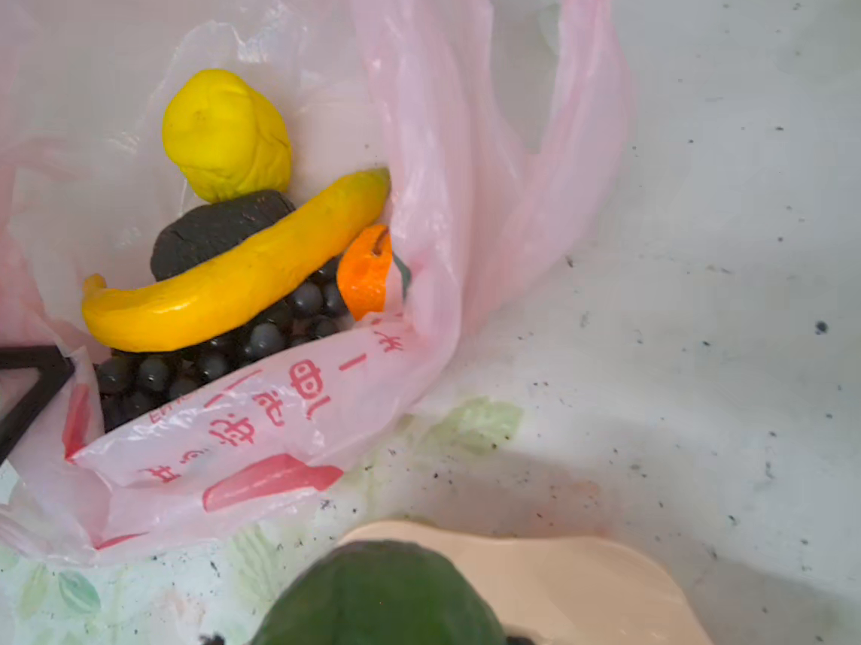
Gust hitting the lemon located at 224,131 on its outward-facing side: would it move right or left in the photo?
right
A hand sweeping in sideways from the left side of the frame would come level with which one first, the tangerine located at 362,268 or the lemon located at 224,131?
the lemon
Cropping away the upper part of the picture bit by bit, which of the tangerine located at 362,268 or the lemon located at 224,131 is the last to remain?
the tangerine
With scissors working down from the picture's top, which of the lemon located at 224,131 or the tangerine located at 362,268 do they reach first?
the lemon
